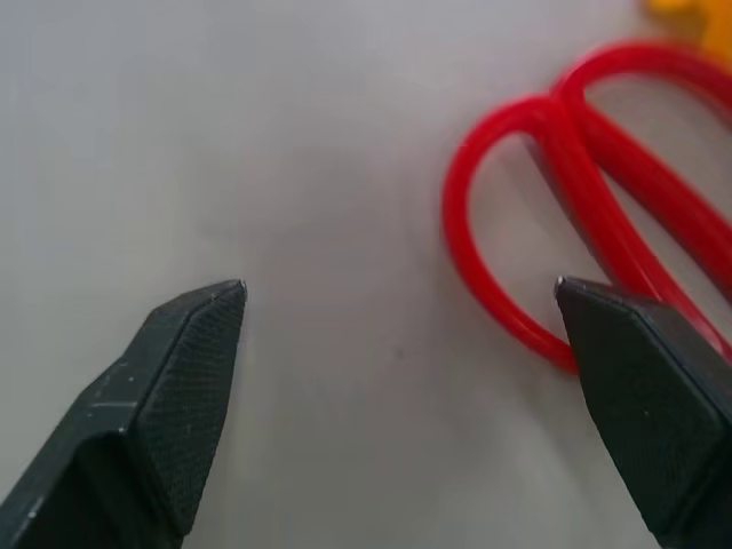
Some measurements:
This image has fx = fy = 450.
Along the viewing direction, how far away is point (650, 25)? Use inches. Answer in JSON.
=> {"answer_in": 5.0}
Please report the distance between the lens and point (373, 241). Use inches. Answer in JSON.
=> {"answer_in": 4.3}
Depth estimate for point (199, 239), please. Use inches. Answer in JSON.
=> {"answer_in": 4.3}
Any idea how far point (243, 323) is from point (199, 239)? Use inches. Answer in JSON.
=> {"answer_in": 0.9}
From the camera, how far is point (372, 263)? Use inches. Answer in JSON.
=> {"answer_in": 4.2}
How far away does point (575, 181) sit from the point where this was shot? Use inches. Answer in JSON.
=> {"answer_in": 4.2}
